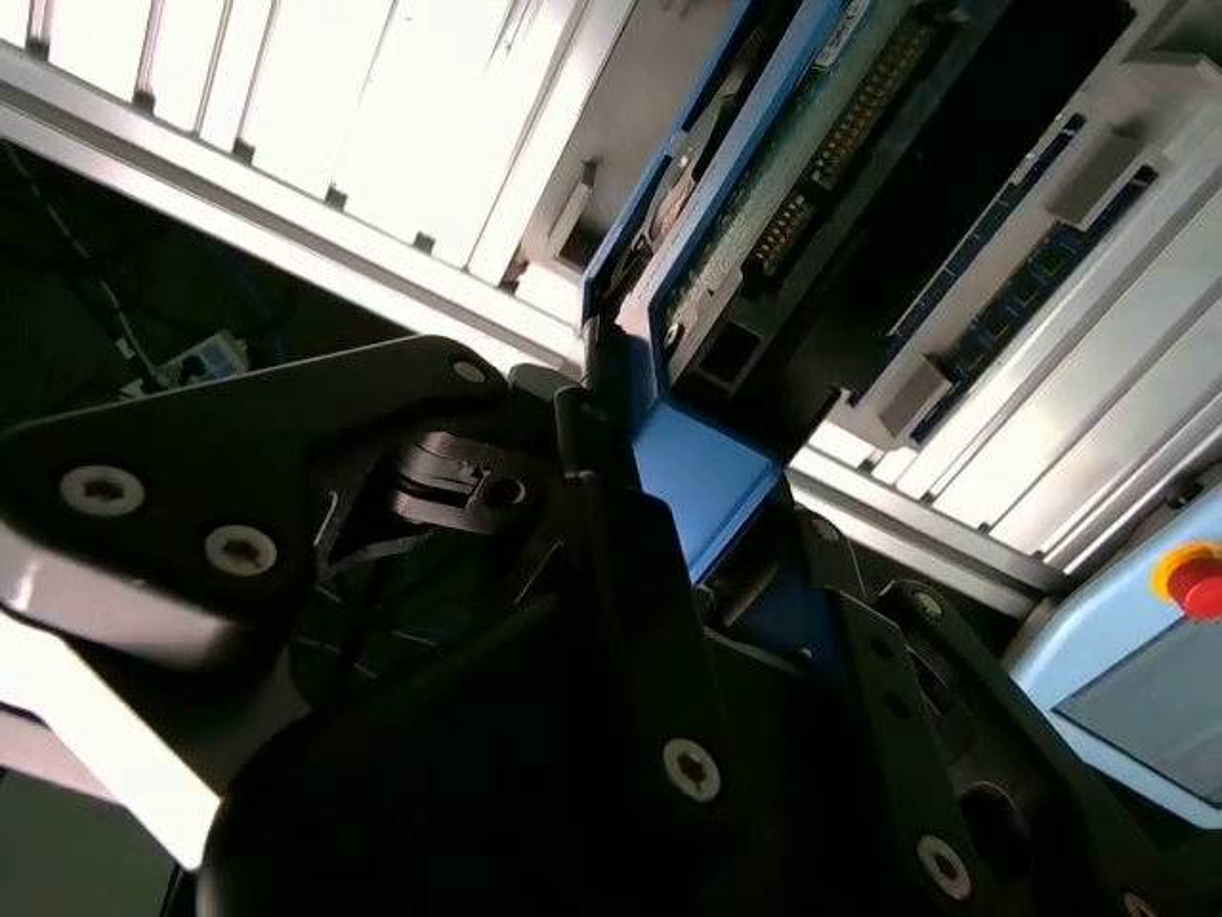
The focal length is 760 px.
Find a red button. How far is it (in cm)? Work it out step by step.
Pixel: (1194, 583)
Edges: (1194, 560), (1194, 618)
Size in pixels = 618 - 560 = 58 px
Real size ≈ 2.8 cm
Depth = focal length · real size / size in pixels = 760 · 2.8 / 58 = 36.7 cm
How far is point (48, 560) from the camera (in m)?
0.06
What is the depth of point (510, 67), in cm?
29.1
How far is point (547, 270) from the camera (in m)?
0.33
